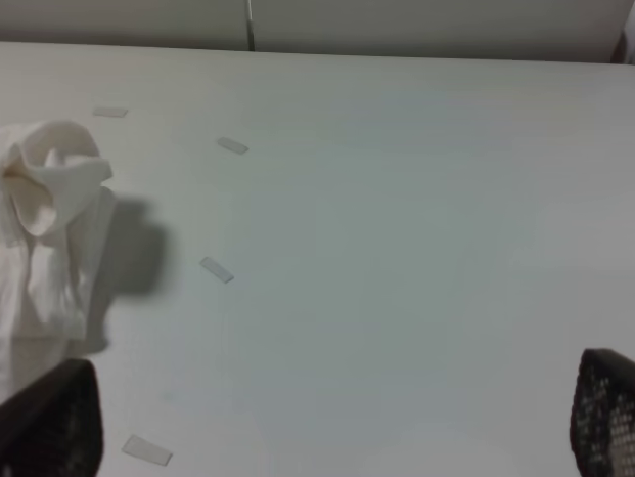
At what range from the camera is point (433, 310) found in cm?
39.5

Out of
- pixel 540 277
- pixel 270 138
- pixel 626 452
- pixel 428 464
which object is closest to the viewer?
pixel 626 452

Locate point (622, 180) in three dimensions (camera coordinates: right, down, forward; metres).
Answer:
(0.247, -0.047, 0.507)

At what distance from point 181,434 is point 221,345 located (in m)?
0.061

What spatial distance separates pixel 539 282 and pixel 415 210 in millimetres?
106

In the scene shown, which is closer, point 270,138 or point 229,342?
point 229,342

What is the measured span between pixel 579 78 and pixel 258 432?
1.641 feet

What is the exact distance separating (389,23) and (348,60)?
0.209ft

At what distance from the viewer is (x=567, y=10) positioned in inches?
25.61

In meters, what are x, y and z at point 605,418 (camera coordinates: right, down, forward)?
(0.050, 0.031, 0.108)

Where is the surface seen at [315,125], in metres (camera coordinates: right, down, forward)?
(-0.002, -0.103, 0.565)

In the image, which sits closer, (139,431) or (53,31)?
(139,431)

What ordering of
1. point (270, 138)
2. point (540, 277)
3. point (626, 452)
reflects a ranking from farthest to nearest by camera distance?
point (270, 138), point (540, 277), point (626, 452)

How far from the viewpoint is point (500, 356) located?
0.368 m

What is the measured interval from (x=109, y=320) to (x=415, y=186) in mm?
254

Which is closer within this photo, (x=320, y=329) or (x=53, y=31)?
(x=320, y=329)

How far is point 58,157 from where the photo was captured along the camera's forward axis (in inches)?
14.13

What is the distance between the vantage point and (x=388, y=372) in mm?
358

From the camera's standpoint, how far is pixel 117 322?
384 mm

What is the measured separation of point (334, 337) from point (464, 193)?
0.182 meters

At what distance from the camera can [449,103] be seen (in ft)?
1.951

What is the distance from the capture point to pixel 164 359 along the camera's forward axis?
1.191ft

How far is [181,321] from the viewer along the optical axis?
38.5 centimetres
